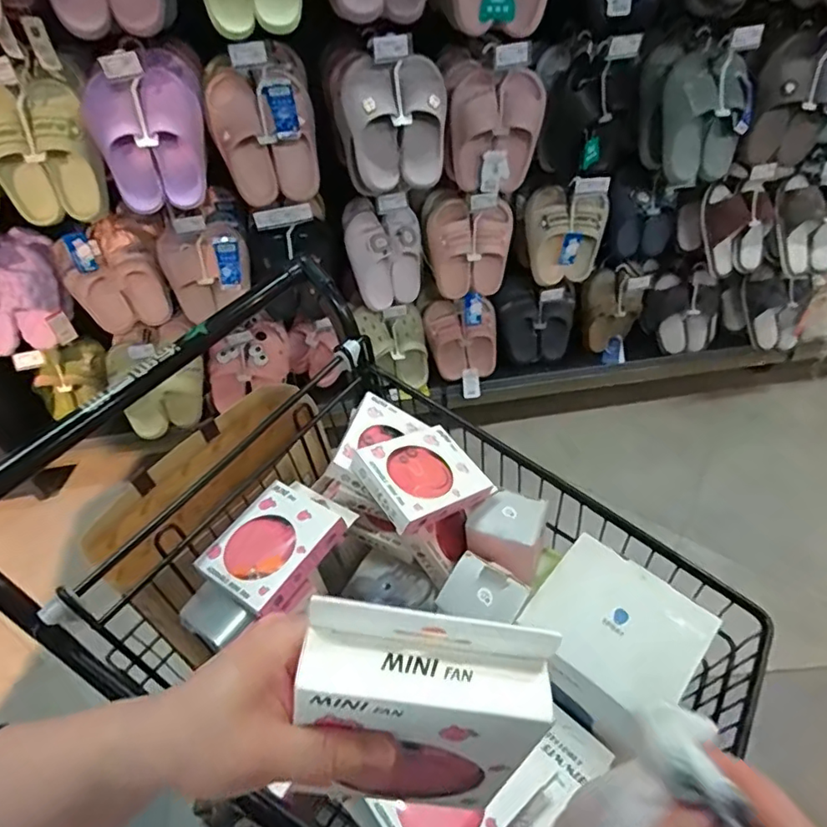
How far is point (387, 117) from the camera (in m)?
1.172
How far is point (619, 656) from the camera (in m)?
0.498
